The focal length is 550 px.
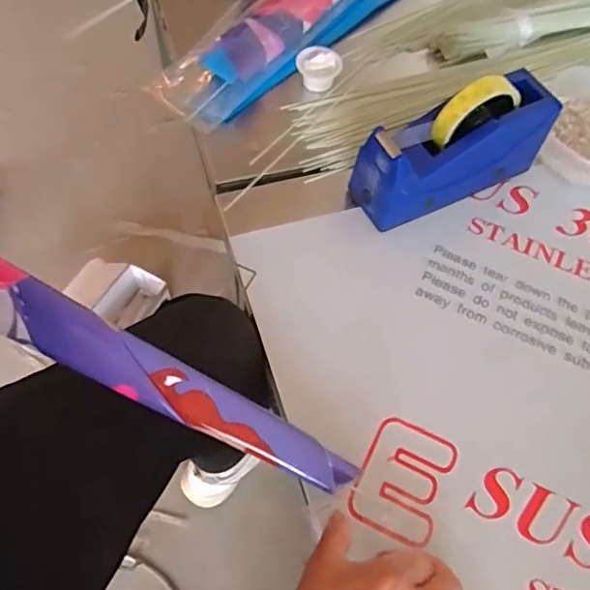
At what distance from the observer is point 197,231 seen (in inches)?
42.78

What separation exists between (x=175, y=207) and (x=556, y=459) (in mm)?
824

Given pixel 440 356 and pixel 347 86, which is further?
pixel 347 86

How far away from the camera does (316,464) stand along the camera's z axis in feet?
1.39

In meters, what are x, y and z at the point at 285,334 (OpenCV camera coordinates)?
(-0.009, 0.037, 0.519)

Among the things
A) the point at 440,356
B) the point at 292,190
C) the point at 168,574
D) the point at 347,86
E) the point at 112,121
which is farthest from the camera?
the point at 112,121

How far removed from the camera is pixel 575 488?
0.46 m

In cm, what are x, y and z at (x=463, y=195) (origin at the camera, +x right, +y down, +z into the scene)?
(18.2, -10.7, 58.7)

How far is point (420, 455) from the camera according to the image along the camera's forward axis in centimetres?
46.4

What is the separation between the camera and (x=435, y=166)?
0.52m

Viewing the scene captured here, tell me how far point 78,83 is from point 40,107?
0.10 m

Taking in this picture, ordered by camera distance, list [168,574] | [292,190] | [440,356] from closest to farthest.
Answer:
[440,356]
[292,190]
[168,574]

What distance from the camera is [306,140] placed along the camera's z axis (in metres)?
0.62

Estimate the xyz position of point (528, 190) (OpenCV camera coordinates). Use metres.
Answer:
(0.260, -0.117, 0.606)

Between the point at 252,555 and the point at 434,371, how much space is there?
1.586 feet

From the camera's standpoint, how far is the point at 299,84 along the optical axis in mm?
669

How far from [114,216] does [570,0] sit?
84.1 cm

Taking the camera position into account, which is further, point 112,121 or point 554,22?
point 112,121

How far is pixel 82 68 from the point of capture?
1.17 m

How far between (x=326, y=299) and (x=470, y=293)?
144mm

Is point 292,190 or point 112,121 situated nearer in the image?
point 292,190

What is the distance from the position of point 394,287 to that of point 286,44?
1.094 ft

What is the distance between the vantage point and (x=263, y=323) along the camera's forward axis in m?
0.52
